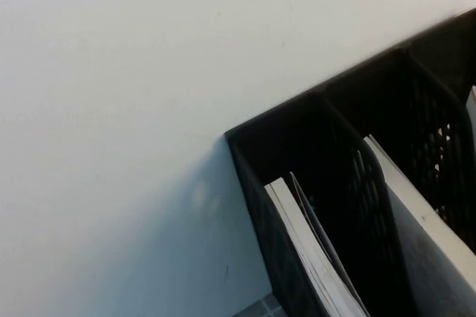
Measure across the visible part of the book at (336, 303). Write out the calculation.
True span ≈ 2.4 cm
Opposite edges: (324, 311), (356, 293)
Apparent span = sqrt((356 - 324)^2 + (311 - 293)^2) = 37 px
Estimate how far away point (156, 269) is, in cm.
52.0
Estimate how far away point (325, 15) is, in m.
0.41
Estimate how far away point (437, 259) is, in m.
0.40
